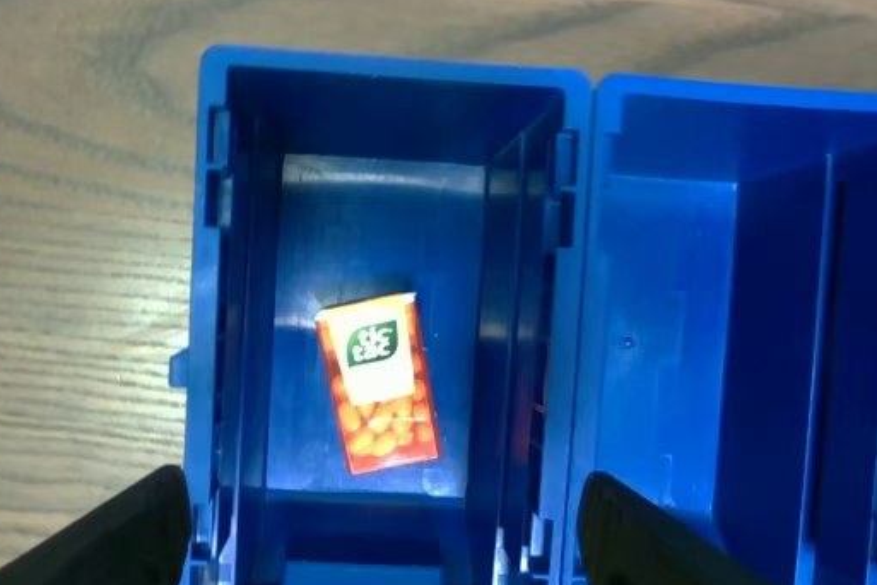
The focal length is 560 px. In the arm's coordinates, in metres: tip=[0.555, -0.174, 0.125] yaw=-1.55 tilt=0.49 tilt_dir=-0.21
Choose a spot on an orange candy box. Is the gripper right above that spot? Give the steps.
Orange candy box: at (383, 382)
Where the gripper would land: (357, 403)
Error right in the picture ≈ 0.008 m
Error up in the picture ≈ 0.007 m
Picture right, in the arm's axes = (cos(yaw), sin(yaw)) = (cos(-1.55), sin(-1.55)) = (0.021, -1.000)
Picture up, in the arm's axes = (-sin(yaw), cos(yaw)) = (1.000, 0.021)
Move = error right * picture right + error up * picture up = 0.008 * (0.021, -1.000) + 0.007 * (1.000, 0.021) = (0.007, -0.008) m
Goal = tip + move = (0.555, -0.174) + (0.007, -0.008) = (0.562, -0.182) m
Length of the move = sqrt(0.007^2 + (-0.008)^2) = 0.011 m
Lined up (within 0.02 m)? 0.011 < 0.02, so yes
